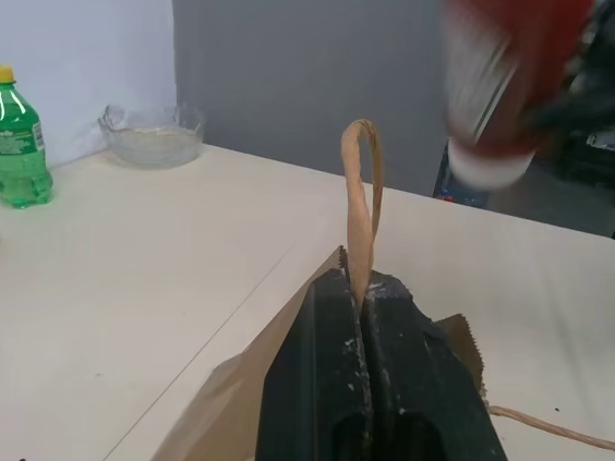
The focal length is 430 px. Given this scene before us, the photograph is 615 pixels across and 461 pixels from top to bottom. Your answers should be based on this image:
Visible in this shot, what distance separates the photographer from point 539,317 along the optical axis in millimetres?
431

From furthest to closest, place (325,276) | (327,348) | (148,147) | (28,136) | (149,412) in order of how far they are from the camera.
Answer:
1. (148,147)
2. (28,136)
3. (149,412)
4. (325,276)
5. (327,348)

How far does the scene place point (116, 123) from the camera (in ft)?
2.422

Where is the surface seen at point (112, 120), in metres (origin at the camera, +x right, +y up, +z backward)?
(-0.325, 0.184, -0.729)

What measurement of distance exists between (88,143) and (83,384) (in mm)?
505

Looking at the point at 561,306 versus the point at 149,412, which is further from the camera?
the point at 561,306

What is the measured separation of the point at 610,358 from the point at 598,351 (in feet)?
0.035

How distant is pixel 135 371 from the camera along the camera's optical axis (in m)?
0.331

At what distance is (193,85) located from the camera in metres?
0.837

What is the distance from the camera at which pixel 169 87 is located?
2.720 ft

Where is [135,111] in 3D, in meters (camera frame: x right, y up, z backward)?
(-0.304, 0.210, -0.773)

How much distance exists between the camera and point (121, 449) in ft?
0.895

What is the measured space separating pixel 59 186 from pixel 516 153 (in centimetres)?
59.6

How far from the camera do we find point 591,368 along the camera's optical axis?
0.374 meters

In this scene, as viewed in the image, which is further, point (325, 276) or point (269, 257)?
point (269, 257)

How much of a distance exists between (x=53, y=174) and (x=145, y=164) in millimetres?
129

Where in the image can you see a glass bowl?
(153, 133)

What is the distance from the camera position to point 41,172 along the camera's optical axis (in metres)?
0.549
